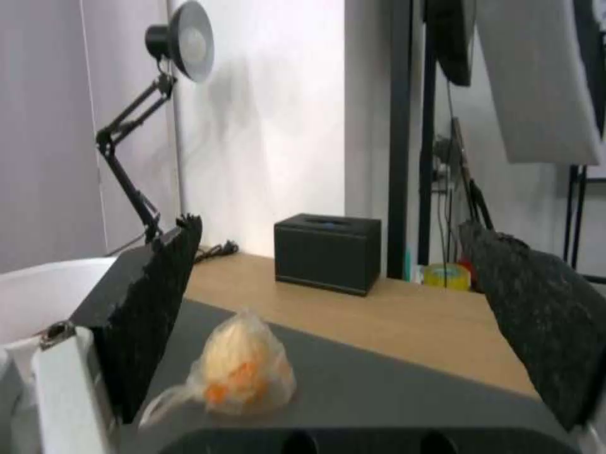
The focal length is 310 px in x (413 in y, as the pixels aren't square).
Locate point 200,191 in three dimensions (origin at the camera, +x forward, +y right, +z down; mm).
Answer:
(924, -312, -85)

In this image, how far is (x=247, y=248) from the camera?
85.6 centimetres

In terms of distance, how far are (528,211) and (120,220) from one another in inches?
109.34

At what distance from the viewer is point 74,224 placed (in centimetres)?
100.9

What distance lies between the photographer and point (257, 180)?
0.81 metres

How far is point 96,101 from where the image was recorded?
1.06 metres

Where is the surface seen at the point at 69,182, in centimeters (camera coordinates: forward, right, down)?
(98.9, -76.3, -11.4)

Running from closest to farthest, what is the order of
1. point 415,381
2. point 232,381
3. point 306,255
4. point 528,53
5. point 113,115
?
1. point 232,381
2. point 415,381
3. point 306,255
4. point 113,115
5. point 528,53

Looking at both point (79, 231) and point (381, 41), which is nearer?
point (381, 41)

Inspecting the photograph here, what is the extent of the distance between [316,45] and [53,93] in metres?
0.84

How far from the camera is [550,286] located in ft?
0.27

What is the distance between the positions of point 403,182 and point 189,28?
54.6cm

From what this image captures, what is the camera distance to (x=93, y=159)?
42.43 inches

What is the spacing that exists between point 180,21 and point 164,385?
52.6cm

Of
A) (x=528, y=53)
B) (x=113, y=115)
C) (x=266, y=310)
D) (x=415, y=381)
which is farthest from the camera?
(x=528, y=53)

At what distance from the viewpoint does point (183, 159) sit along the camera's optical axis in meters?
0.95

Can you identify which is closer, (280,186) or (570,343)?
(570,343)

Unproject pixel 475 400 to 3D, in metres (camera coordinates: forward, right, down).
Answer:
(0.332, 0.187, 0.140)

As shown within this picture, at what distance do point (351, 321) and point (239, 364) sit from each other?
22.9cm

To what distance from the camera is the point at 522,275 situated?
89 mm

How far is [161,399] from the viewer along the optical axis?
34.6cm

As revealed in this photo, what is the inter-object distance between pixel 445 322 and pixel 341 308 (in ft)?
0.56
